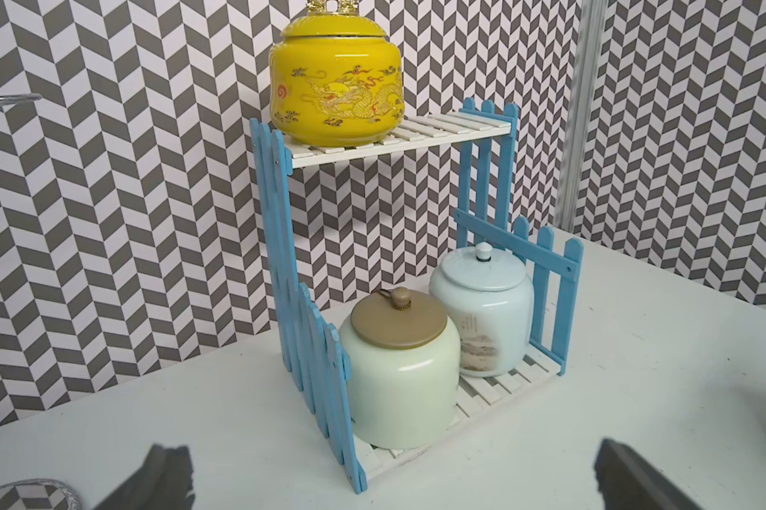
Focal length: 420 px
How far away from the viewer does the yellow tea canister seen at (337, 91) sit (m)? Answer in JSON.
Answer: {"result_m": 0.369}
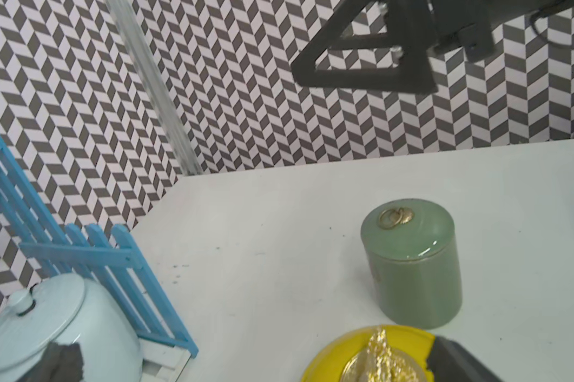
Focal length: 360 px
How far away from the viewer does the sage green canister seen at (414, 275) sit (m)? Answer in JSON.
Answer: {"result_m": 0.312}
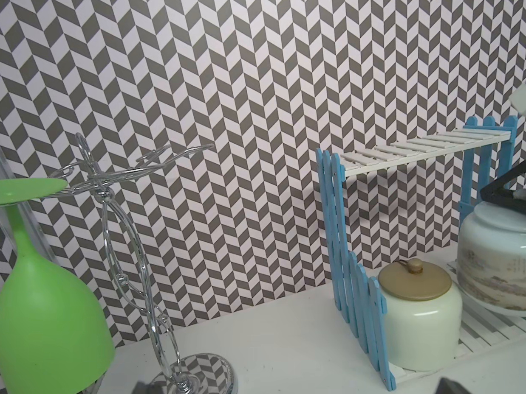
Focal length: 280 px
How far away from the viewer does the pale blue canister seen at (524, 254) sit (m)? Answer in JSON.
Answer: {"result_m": 0.320}
